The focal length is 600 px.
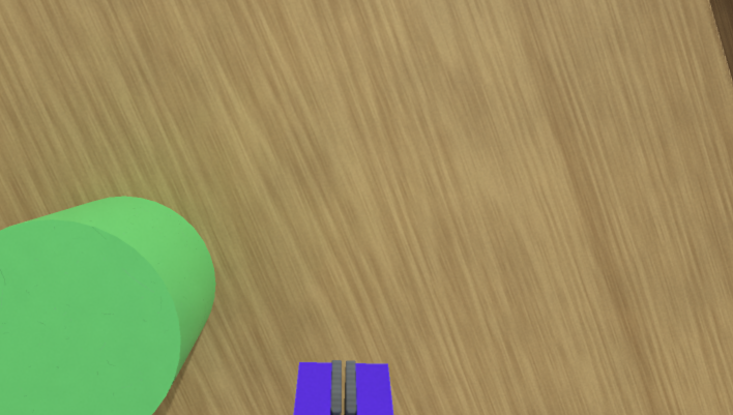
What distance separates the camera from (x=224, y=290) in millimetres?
192

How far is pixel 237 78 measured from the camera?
185 mm

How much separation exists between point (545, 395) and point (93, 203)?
15.8cm

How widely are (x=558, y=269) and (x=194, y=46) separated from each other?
13.7 cm

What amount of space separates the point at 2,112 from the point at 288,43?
89 millimetres

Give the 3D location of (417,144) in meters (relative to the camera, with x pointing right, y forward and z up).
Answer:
(0.016, 0.192, 0.020)

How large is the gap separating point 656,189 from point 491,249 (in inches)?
2.28

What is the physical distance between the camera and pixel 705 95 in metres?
0.200

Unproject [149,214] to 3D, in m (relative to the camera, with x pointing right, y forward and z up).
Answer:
(-0.061, 0.167, -0.002)

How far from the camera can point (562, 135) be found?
19.7 centimetres

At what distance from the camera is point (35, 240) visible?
132 millimetres

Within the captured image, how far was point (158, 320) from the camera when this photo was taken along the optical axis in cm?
13.7

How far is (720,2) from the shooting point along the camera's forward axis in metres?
0.343

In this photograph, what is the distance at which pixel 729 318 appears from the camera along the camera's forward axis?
0.210m

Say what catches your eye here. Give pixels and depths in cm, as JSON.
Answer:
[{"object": "cylinder", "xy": [74, 322], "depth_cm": 13.5}]
